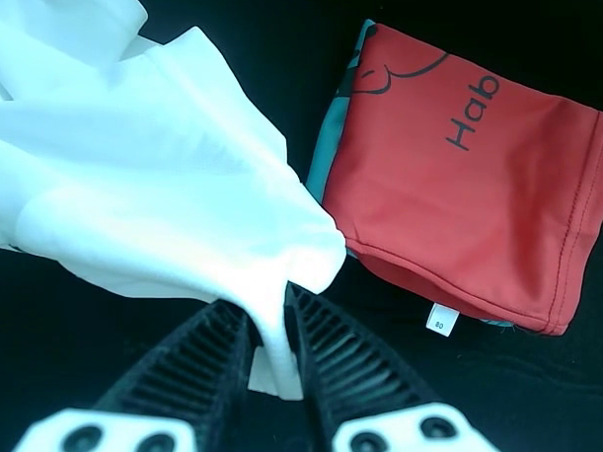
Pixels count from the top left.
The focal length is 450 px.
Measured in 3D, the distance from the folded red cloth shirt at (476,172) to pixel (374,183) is 2.8 in.
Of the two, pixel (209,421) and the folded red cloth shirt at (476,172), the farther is the folded red cloth shirt at (476,172).
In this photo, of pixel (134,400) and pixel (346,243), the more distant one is pixel (346,243).
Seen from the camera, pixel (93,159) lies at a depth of 6.6 in.
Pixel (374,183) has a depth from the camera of 9.3 in.
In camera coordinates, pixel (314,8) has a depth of 11.3 in.
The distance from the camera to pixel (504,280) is 9.8 in.
